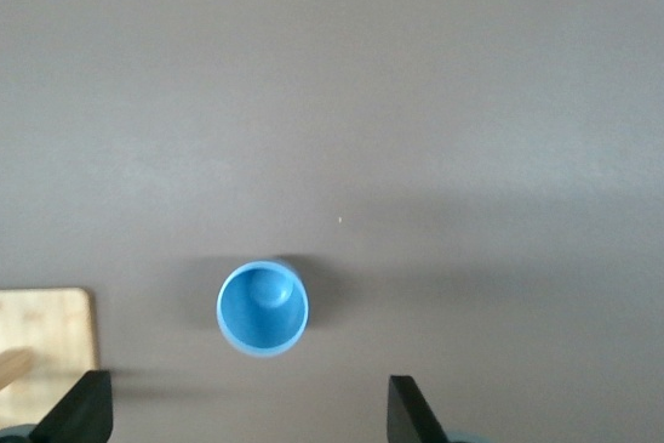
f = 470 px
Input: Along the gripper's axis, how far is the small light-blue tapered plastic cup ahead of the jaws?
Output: Close to 0.333 meters.
